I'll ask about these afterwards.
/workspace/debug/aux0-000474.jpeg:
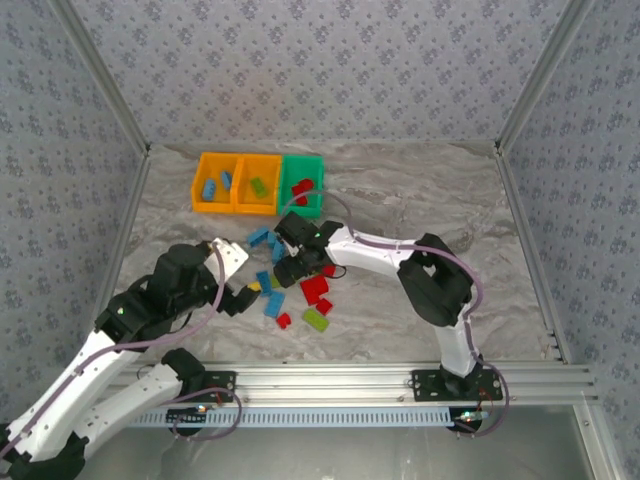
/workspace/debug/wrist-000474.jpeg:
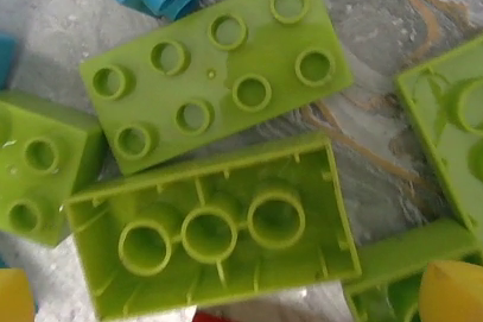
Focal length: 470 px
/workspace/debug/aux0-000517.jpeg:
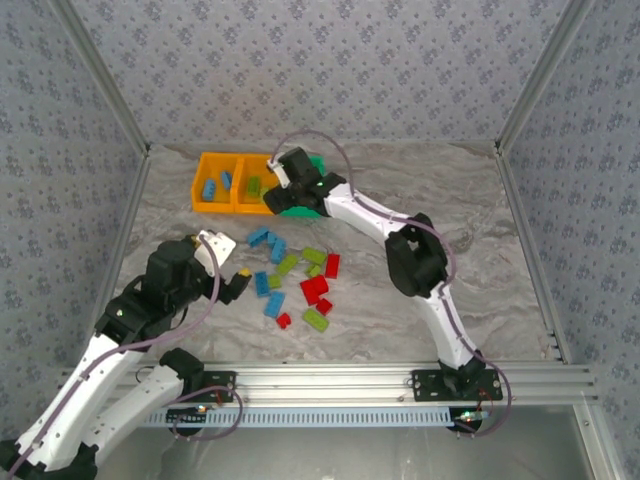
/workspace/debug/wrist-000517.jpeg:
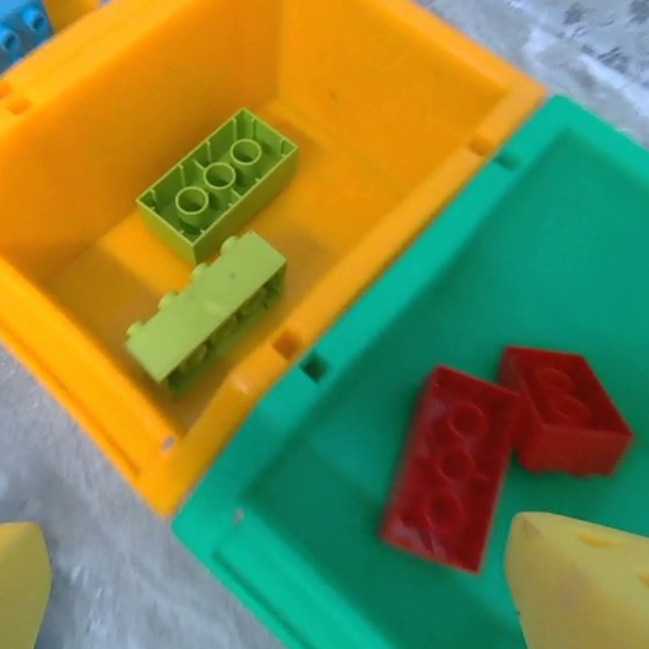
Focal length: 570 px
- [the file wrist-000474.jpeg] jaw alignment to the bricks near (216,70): Left: 2 mm and up: 32 mm
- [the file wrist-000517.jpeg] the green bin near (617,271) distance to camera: 197 mm
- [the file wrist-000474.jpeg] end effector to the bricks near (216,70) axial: 40 mm
